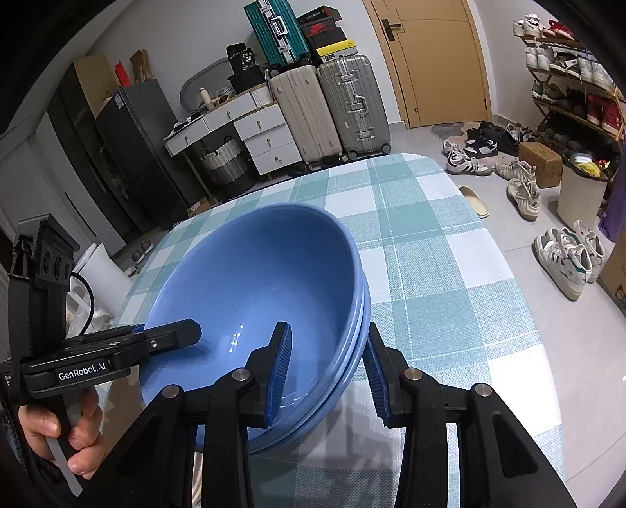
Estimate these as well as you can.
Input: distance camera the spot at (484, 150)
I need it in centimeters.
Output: Roughly 119.9cm.
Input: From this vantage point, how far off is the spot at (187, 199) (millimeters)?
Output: Roughly 1976mm.
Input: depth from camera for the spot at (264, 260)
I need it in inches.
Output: Roughly 7.8in.
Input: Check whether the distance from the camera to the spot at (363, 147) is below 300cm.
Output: Yes.
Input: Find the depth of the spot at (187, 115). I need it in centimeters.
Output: Roughly 176.2cm.
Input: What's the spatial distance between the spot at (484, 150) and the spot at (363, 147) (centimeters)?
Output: Roughly 89.8cm.
